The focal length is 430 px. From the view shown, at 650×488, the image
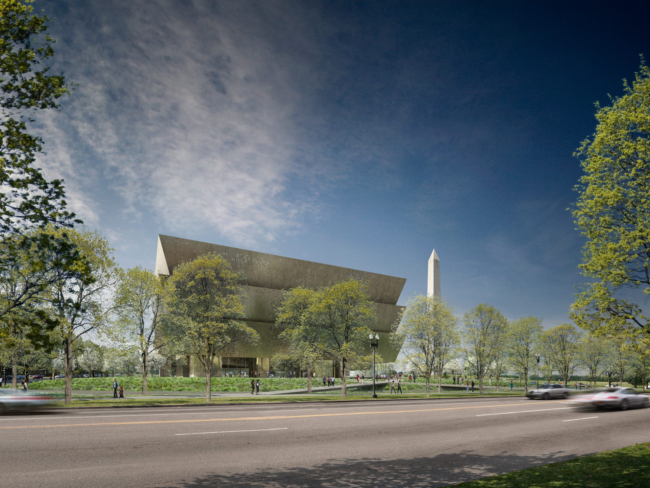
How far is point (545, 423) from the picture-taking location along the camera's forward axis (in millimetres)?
16672

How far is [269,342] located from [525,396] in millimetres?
39332

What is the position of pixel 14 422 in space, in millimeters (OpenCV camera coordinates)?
(-10484, 6013, 14719)

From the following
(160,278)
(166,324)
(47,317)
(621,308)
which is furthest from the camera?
(160,278)

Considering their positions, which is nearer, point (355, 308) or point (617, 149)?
point (617, 149)

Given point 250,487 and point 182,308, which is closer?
point 250,487

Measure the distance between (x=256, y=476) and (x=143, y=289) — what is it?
1378 inches

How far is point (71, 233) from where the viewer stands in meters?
30.0

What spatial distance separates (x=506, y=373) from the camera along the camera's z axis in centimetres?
7813

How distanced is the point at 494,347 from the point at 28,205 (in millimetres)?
52749

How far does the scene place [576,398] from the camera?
24838 mm

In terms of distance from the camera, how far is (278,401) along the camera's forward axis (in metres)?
31.0

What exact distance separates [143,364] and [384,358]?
49.9 meters

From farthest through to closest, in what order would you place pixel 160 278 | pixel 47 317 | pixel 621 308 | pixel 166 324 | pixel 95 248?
pixel 160 278, pixel 166 324, pixel 95 248, pixel 621 308, pixel 47 317

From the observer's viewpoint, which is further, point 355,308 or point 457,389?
point 457,389

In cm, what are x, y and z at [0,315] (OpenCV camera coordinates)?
(-578, 126, 776)

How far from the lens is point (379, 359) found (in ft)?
236

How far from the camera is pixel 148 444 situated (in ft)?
34.4

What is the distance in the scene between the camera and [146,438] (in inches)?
450

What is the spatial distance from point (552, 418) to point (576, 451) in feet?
28.0

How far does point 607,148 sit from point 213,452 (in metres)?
15.4

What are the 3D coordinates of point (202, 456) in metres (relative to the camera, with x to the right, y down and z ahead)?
(-2.62, 4.56, 9.34)

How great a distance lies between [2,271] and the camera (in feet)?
26.5
